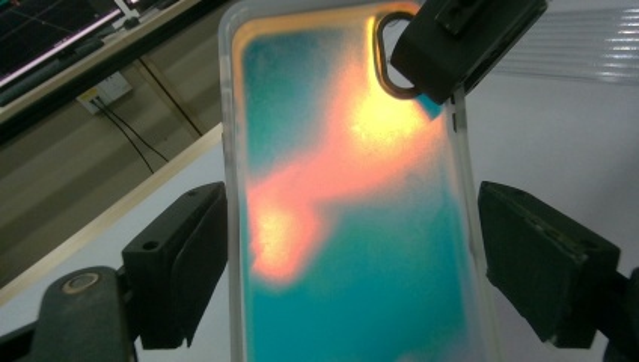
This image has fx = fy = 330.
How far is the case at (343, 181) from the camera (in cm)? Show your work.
Actual size ~ 6.4 cm
Opposite edges: (227, 186), (461, 177)
Size in the image = sqrt((461 - 227)**2 + (186 - 177)**2) = 234 px
Distance = focal length * actual size / size in the image = 330 * 6.4 / 234 = 9.0 cm
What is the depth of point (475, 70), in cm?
10.5
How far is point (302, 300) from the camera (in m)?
0.087
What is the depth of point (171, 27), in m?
1.243
